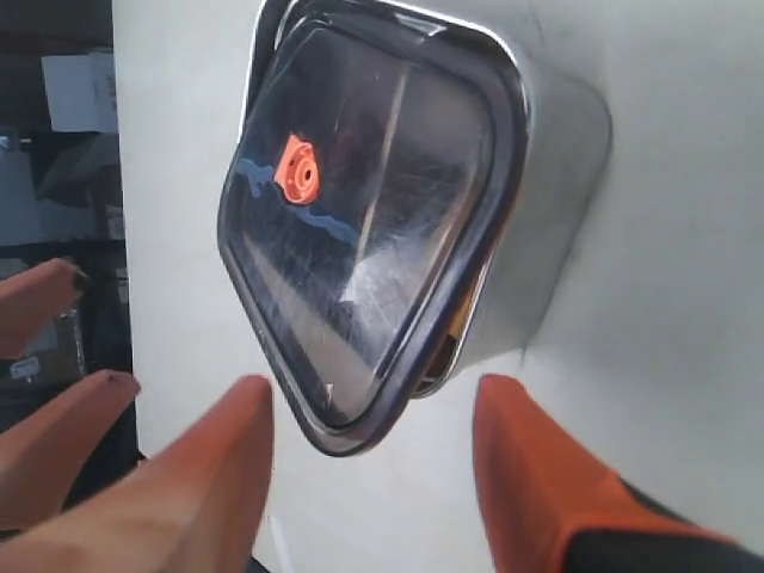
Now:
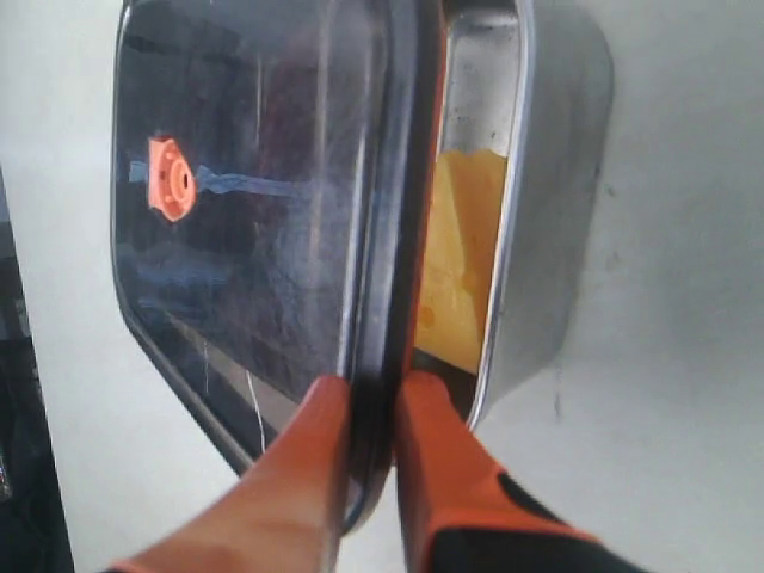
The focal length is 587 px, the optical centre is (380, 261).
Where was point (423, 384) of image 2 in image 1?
on the gripper
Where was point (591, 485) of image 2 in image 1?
hidden
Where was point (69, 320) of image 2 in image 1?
[162, 232]
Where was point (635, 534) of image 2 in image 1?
hidden
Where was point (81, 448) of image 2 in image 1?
[157, 340]
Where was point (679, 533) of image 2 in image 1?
hidden
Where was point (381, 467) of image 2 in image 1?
moved
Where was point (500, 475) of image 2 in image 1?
on the gripper
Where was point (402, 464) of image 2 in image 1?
on the gripper
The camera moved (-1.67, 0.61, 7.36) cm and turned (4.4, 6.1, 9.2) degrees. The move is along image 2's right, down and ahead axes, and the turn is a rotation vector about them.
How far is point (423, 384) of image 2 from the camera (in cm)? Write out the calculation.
Match in image 1: it moves with the camera, so can't triangulate
Depth ≈ 11.0 cm
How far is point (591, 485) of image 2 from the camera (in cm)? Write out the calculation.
Match in image 1: hidden, so can't triangulate
Depth ≈ 20.0 cm
